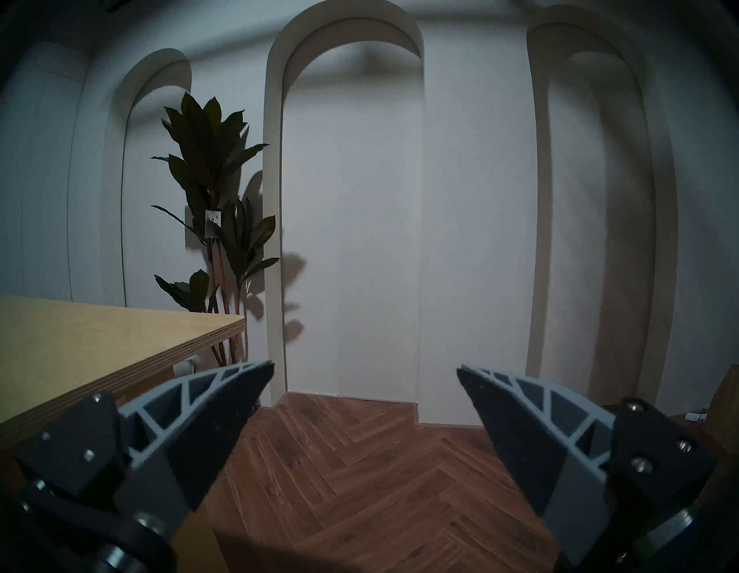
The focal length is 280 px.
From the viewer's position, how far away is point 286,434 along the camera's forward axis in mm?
1260

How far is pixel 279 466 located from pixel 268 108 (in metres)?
1.68

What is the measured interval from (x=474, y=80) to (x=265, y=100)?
1021mm

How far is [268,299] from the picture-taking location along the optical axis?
4.822 ft

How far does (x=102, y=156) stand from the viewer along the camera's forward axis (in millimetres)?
1539

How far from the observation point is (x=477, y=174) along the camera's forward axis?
119.5 centimetres

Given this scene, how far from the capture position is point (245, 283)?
1.44 meters

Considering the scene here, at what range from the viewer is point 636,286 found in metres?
1.28

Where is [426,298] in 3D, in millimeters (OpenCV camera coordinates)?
(281, 55, 1294)

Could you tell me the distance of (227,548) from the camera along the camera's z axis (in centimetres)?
66.1

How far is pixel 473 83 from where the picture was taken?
1148 mm

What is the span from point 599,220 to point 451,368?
1.08 metres

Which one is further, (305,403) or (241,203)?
(305,403)

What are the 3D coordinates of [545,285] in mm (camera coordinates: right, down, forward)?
(925, -7, 1378)

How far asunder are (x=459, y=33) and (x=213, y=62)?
131.4cm

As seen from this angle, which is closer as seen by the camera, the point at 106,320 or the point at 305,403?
the point at 106,320

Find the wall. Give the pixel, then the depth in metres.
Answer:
(365,368), 1.591 metres

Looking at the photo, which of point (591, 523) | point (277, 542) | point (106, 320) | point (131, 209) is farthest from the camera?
point (131, 209)
